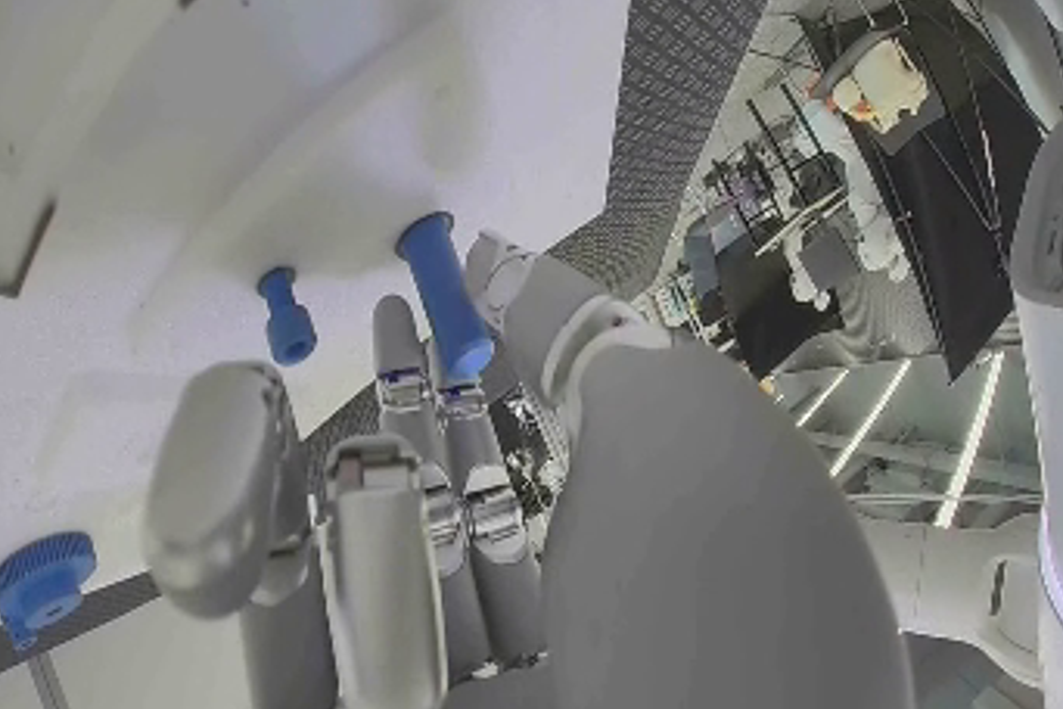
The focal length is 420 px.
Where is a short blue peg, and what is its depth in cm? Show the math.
Pixel: (290, 315)
Edges: (279, 267), (296, 362)
Span in pixels = sqrt((296 - 279)^2 + (362 - 267)^2) = 97 px
Real span ≈ 2.3 cm
Distance from the camera = focal length * real span / span in pixels = 420 * 2.3 / 97 = 10.0 cm
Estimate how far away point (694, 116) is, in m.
0.197
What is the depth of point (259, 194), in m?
0.075
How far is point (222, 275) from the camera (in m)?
0.085
